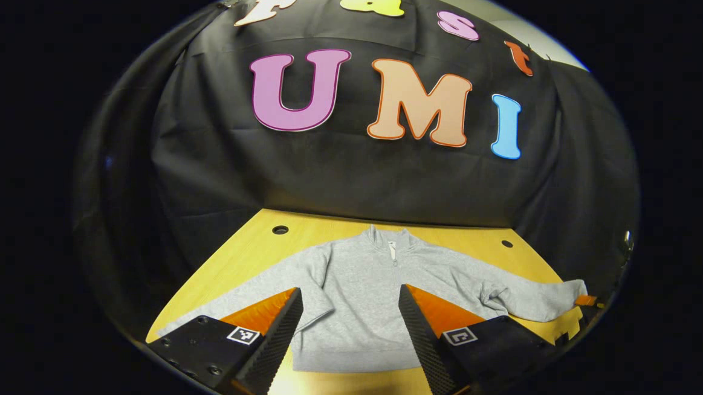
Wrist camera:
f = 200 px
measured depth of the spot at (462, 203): 24.2 inches.
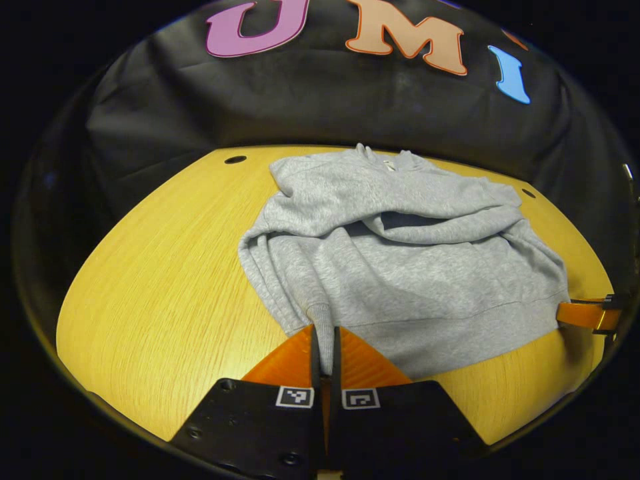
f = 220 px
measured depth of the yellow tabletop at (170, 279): 7.1 inches.
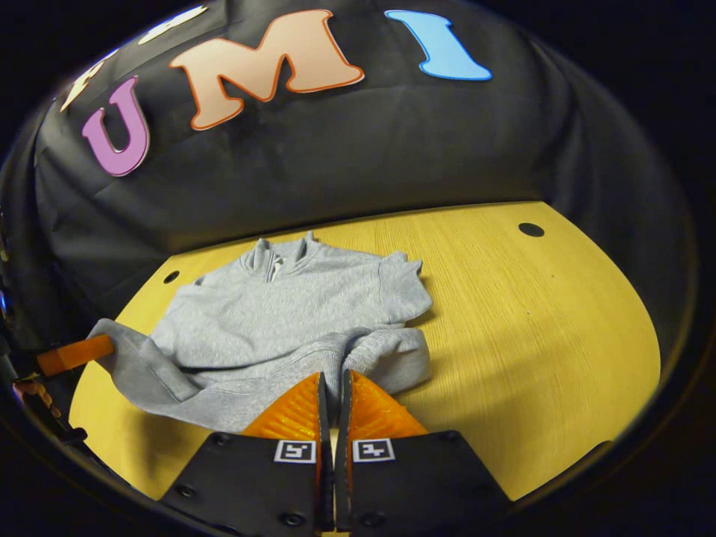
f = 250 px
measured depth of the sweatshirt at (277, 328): 10.3 inches.
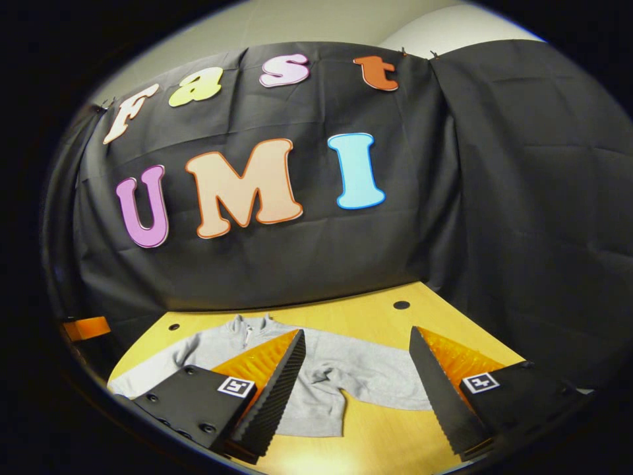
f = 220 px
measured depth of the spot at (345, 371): 13.5 inches.
